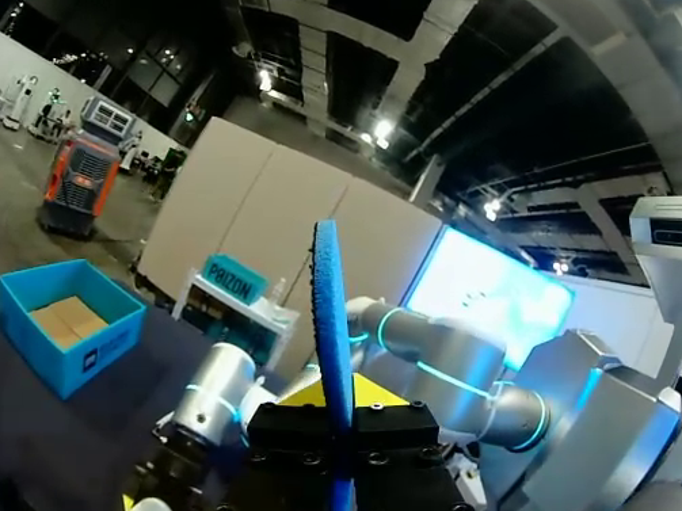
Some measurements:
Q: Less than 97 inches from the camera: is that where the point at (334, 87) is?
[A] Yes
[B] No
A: B
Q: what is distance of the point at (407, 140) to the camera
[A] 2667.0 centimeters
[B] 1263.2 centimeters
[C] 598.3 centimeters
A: C
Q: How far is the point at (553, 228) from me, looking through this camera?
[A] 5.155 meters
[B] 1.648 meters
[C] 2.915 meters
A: A
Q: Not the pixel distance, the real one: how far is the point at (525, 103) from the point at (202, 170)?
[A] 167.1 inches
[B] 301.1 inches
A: A
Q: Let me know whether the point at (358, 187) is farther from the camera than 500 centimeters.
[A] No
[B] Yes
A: A
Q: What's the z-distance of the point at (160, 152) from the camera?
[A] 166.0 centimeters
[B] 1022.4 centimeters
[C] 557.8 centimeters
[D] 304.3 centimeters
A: C
